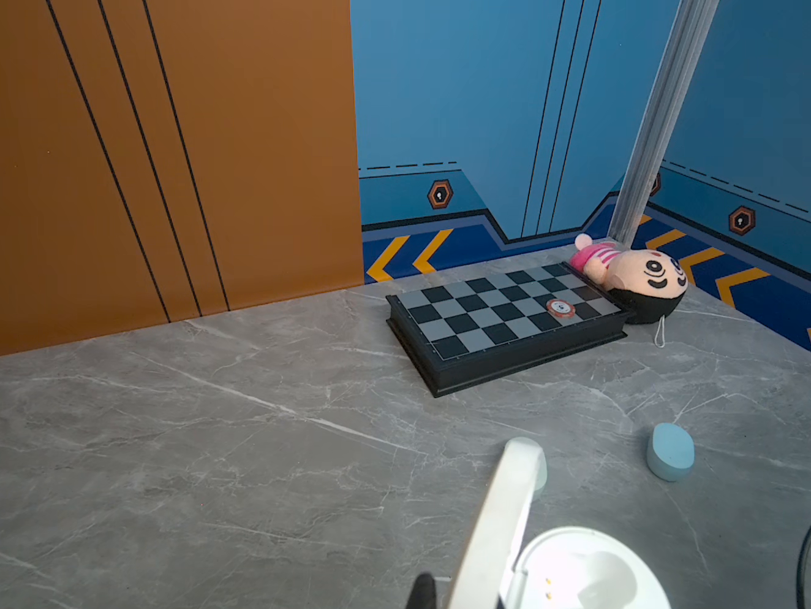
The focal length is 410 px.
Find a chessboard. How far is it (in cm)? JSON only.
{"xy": [483, 328], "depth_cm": 52.0}
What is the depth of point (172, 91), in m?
0.44
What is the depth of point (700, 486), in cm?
41.6
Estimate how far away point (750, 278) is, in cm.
72.9
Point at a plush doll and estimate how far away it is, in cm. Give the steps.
Pixel: (642, 277)
Edge pixels: (582, 272), (681, 296)
Size in pixels = sqrt((681 - 582)^2 + (296 - 272)^2) = 102 px
Physical size: about 14.3 cm
Distance from the camera = focal length * physical size / size in pixels = 410 * 14.3 / 102 = 57.5 cm
